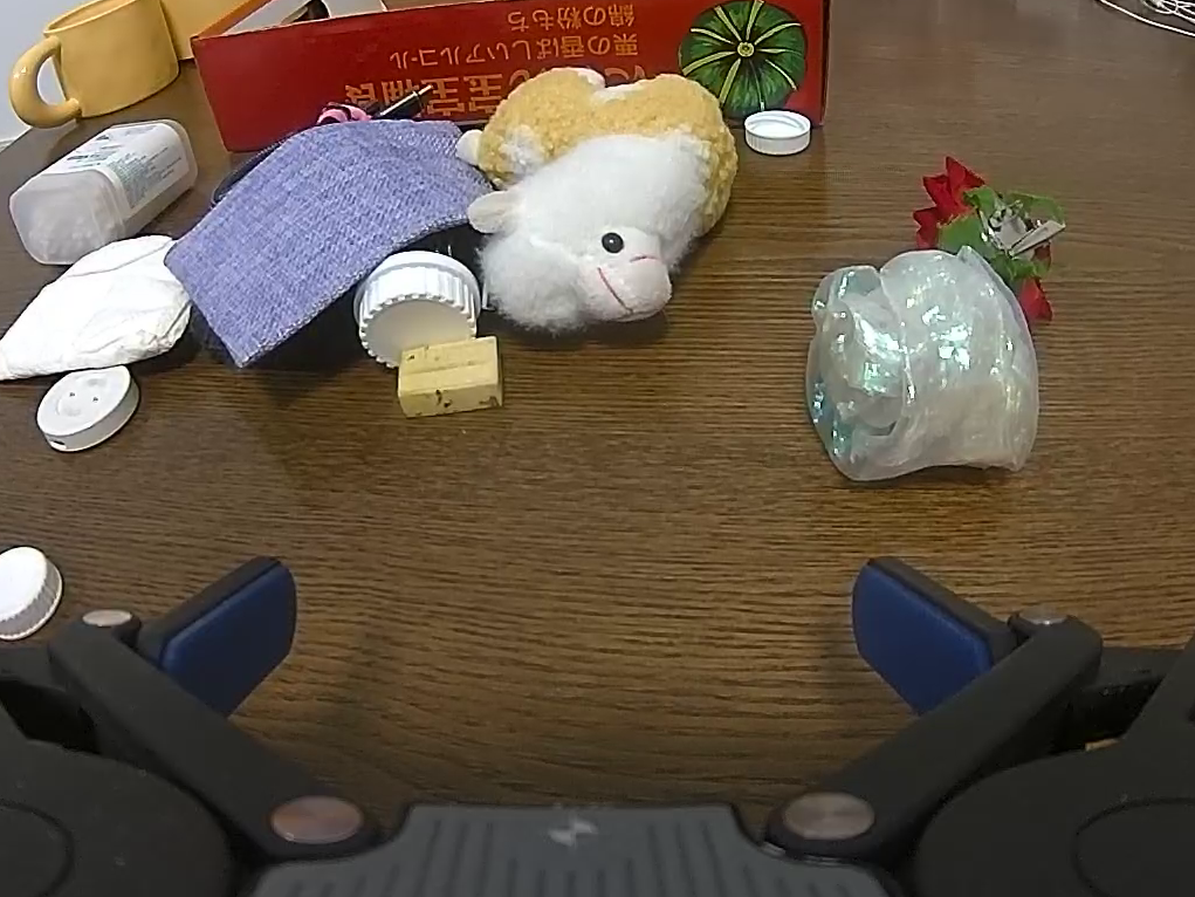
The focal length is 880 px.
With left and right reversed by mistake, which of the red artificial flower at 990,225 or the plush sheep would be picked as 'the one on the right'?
the plush sheep
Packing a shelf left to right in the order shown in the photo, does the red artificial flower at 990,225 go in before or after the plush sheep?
after
